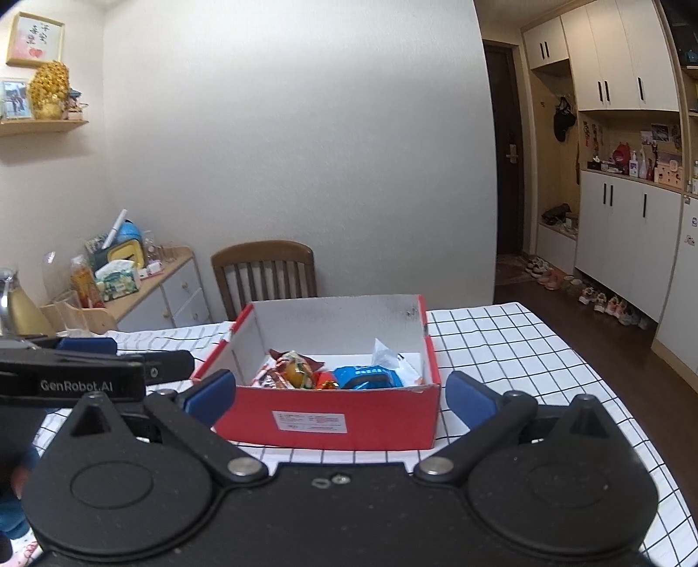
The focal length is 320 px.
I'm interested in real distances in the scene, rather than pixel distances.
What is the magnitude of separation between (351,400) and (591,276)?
7.957 ft

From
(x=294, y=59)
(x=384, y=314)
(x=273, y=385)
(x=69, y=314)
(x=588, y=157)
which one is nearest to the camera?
(x=273, y=385)

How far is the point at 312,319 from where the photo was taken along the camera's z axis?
20.03 inches

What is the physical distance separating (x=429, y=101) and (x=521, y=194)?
2.093 metres

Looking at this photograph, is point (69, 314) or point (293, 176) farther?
point (293, 176)

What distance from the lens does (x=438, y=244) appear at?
1.241 meters

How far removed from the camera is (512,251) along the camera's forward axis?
282.0 cm

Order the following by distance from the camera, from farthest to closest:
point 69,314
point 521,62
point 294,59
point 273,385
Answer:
point 521,62 > point 294,59 > point 69,314 > point 273,385

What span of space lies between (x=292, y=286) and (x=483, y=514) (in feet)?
4.033

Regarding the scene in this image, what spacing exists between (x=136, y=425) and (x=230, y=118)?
123.7 cm

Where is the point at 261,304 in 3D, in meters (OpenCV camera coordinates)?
(-0.129, 0.011, 0.508)

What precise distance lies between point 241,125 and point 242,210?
329 mm

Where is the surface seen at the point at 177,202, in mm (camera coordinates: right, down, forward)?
(-664, -381, 1145)

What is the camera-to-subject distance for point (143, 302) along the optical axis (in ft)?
2.758

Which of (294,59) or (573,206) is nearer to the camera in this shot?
(294,59)

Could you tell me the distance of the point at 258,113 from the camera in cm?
102.5

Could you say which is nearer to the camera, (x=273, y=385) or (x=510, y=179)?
(x=273, y=385)

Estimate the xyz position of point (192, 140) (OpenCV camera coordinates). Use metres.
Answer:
(-0.578, -0.602, 1.051)

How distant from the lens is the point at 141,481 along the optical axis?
1.73 inches

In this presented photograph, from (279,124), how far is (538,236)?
253.1 centimetres

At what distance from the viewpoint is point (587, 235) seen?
1851 mm

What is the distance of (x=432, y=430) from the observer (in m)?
0.318

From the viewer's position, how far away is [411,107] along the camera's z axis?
102.3 cm
